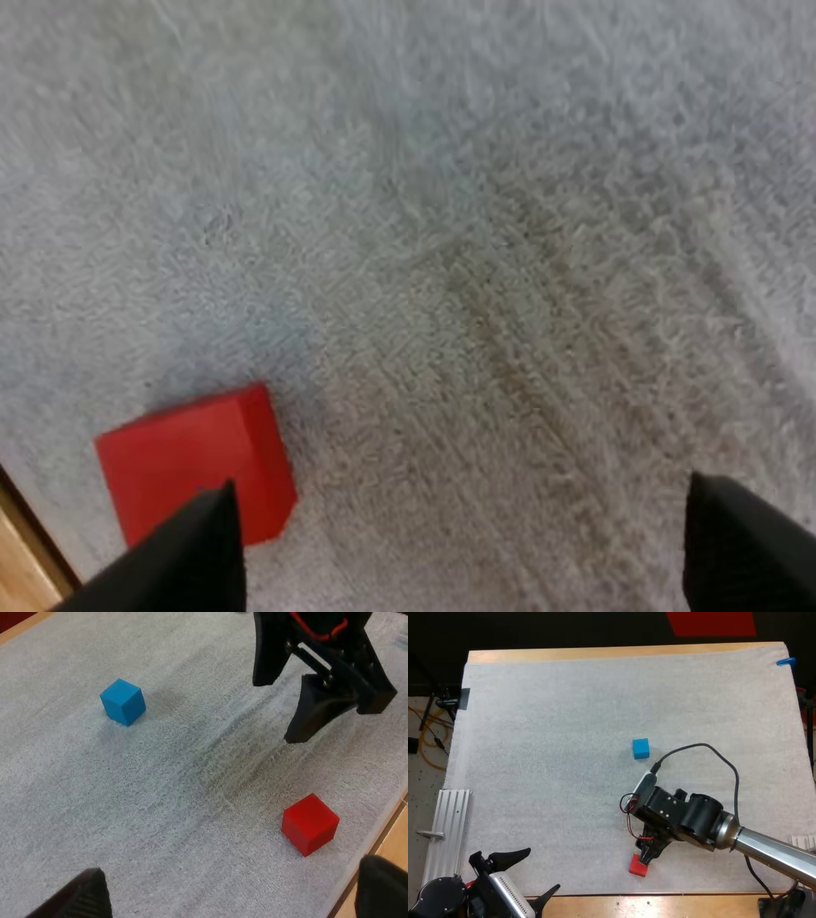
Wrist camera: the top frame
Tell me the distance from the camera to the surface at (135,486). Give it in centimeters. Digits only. 20.4
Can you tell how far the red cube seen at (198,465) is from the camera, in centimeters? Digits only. 20.4
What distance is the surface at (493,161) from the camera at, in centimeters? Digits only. 24.4
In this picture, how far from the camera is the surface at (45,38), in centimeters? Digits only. 23.9
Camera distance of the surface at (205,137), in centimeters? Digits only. 24.1
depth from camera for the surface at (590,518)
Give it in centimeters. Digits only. 24.8
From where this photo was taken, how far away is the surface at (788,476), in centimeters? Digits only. 25.0
